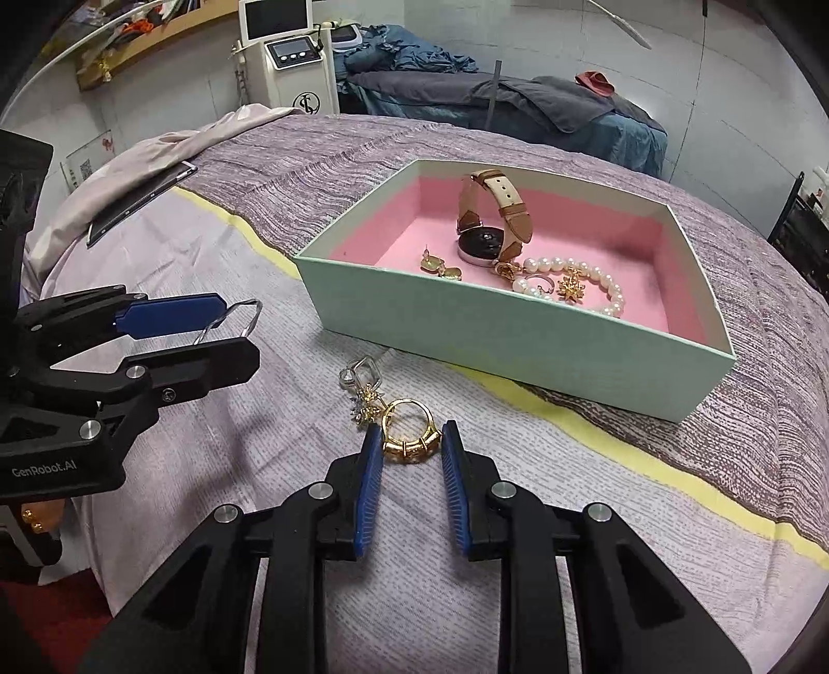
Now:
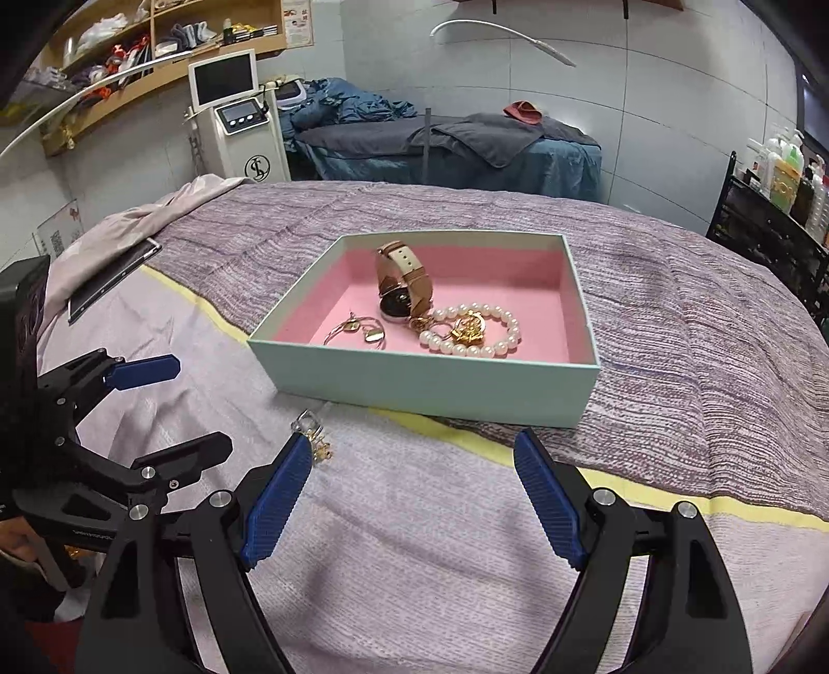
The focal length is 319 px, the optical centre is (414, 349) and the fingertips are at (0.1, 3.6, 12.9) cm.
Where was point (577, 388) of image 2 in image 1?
[704, 377]
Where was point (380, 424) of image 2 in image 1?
[460, 387]
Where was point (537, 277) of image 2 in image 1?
[634, 245]
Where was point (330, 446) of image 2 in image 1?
[392, 409]
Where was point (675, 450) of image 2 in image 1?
[758, 465]
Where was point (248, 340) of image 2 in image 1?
[294, 260]
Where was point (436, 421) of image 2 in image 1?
[530, 392]
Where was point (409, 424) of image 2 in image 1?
[497, 391]
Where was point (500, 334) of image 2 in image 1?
[600, 299]
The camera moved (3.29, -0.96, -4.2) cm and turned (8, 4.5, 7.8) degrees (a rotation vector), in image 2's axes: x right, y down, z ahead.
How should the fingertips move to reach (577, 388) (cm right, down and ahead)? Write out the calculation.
Same point in image 1: (704, 377)
Lens distortion: too large to triangulate
Depth: about 13.5 cm
Right of the camera: about 7.7 cm
Down from the camera: about 1.8 cm
From the fingertips = (right, down, depth) - fingertips = (7.7, 1.8, 13.5) - (0.1, 3.6, 12.9) = (7.6, -1.8, 0.6) cm
Would closing now pinch that exact spot? no
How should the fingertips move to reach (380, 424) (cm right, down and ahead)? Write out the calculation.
Same point in image 1: (460, 387)
Lens distortion: small
Without the rotation = (460, 387) rotated by (-8, -4.5, -7.8) degrees = (443, 427)
Shift in x = 443 - 380 = 63 px
Pixels from centre = 443 - 414 = 29 px
Depth = (focal length * move right - pixels from centre * move ahead) / shift = (319 * 3.29 - 29 * (-4.2)) / 63 = (1049.51 - (-121.8)) / 63 = 1171.31 / 63 = 18.6 cm
Right of the camera = (x - centre x) * depth / focal length = (380 - 414) * 18.6 / 319 = -2.0 cm
Down from the camera = (y - centre y) * depth / focal length = (424 - 349) * 18.6 / 319 = 4.4 cm
From the fingertips = (right, down, depth) - fingertips = (-2.0, 4.4, 18.6) - (0.1, 3.6, 12.9) = (-2.1, 0.8, 5.7) cm
Would closing now pinch that exact spot? no
